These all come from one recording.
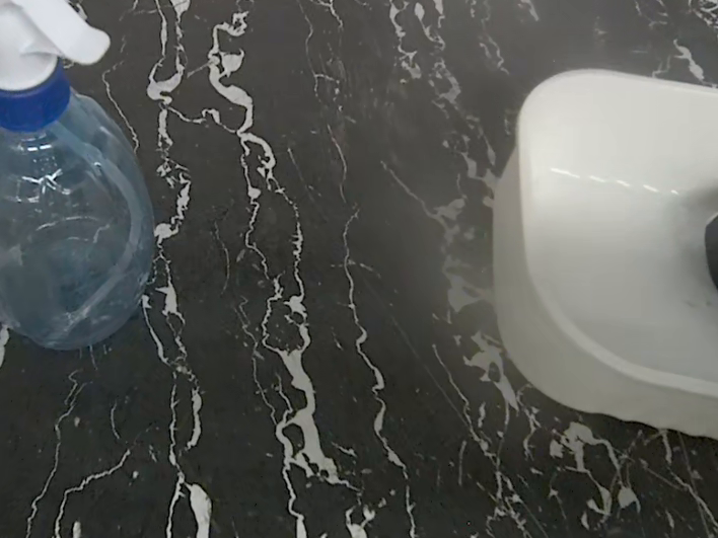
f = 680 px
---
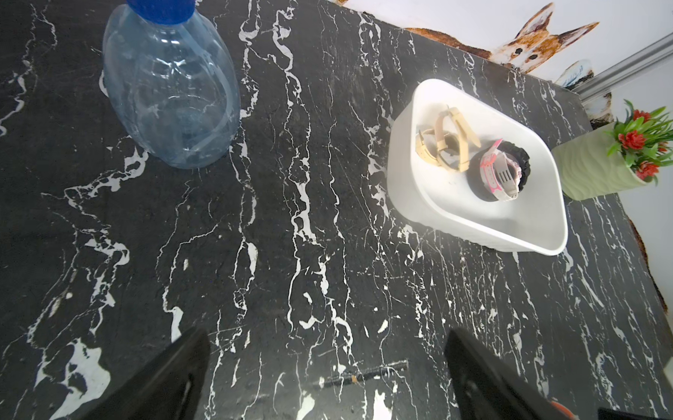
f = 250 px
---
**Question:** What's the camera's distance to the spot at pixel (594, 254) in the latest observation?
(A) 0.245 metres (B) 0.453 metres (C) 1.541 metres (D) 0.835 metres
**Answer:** (B) 0.453 metres

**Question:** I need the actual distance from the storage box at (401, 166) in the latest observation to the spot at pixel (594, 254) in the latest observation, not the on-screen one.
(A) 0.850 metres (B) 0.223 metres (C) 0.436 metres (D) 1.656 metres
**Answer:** (C) 0.436 metres

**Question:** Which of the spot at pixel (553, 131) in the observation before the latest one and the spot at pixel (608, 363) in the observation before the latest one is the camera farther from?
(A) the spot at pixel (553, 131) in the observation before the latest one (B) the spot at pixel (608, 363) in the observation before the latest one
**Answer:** (A) the spot at pixel (553, 131) in the observation before the latest one

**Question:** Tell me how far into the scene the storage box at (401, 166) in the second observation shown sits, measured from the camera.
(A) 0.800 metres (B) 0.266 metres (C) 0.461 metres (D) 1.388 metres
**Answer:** (B) 0.266 metres

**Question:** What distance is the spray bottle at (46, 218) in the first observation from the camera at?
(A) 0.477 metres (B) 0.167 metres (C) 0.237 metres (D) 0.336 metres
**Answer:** (C) 0.237 metres

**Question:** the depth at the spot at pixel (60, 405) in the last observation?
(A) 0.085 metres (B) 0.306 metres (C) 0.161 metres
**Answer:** (C) 0.161 metres

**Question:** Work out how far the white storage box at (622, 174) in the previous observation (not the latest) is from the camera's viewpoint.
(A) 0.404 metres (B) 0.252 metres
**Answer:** (A) 0.404 metres

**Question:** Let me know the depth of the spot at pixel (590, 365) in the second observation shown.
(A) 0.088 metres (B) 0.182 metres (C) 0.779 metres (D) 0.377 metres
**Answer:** (D) 0.377 metres

